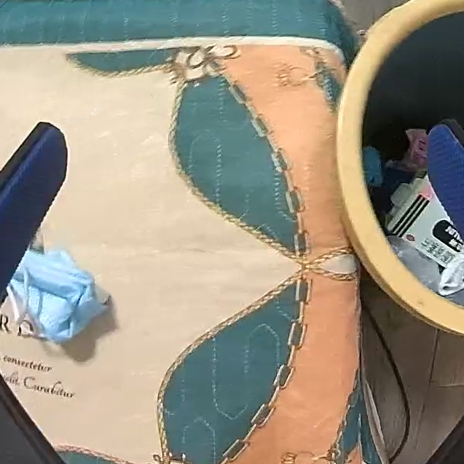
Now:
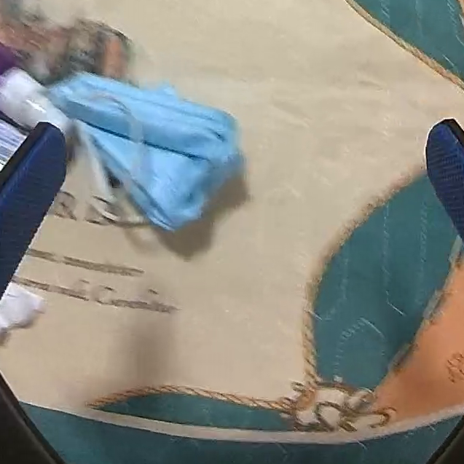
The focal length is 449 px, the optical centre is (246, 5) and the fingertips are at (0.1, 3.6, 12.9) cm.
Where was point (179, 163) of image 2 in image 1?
[60, 303]
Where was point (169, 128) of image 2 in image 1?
[48, 280]
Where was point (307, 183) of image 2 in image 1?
[155, 320]
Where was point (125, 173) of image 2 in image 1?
[27, 307]
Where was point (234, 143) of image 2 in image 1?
[92, 292]
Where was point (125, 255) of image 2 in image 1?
[41, 357]
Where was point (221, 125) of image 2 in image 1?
[84, 280]
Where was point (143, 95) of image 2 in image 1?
[36, 258]
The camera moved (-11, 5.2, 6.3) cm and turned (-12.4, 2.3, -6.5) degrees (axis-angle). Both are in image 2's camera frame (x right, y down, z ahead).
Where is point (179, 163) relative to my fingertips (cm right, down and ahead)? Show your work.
In image 1: (60, 303)
Lens distortion: too large to triangulate
Depth by eye ≈ 16.9 cm
Right of the camera ≈ -2.6 cm
Down from the camera ≈ 6.3 cm
Offset = (right, down, depth) - fingertips = (-2.6, 6.3, 16.9) - (0.1, 3.6, 12.9) = (-2.7, 2.7, 4.0) cm
Would closing now pinch that exact spot? no
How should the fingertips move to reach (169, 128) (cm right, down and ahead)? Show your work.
In image 1: (48, 280)
Lens distortion: too large to triangulate
Depth by eye ≈ 17.3 cm
Right of the camera ≈ -3.1 cm
Down from the camera ≈ 4.9 cm
Offset = (right, down, depth) - fingertips = (-3.1, 4.9, 17.3) - (0.1, 3.6, 12.9) = (-3.2, 1.3, 4.4) cm
Would closing now pinch that exact spot? no
